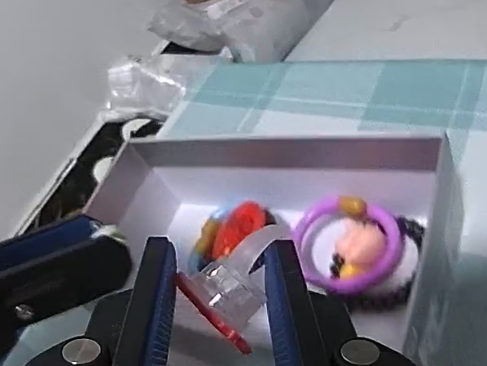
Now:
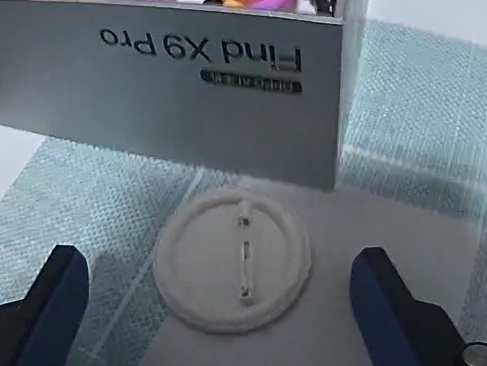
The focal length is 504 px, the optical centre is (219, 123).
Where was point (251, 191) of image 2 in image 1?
out of view
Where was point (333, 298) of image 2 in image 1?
out of view
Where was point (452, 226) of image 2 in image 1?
out of view
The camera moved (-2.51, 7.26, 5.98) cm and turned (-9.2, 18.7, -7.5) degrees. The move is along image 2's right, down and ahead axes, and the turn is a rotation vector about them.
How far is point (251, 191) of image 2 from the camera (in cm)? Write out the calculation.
In image 1: out of view, so can't triangulate
Estimated depth ≈ 13.9 cm
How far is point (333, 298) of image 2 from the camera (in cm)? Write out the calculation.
In image 1: out of view, so can't triangulate
Estimated depth ≈ 12.0 cm
